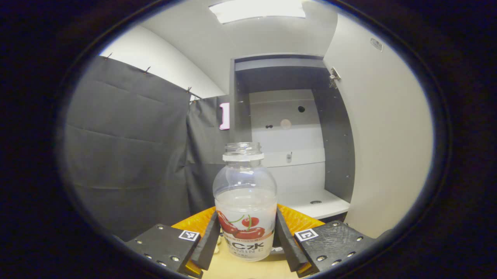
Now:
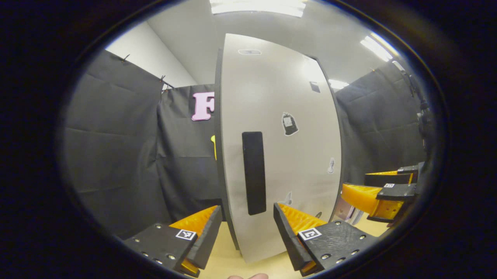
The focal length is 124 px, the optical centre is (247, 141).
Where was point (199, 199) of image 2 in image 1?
hidden
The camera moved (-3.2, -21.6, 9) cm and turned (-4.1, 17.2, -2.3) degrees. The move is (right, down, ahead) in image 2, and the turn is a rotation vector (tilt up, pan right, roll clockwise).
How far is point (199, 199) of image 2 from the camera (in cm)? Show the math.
Match in image 1: hidden, so can't triangulate
Estimated depth ≈ 49.8 cm
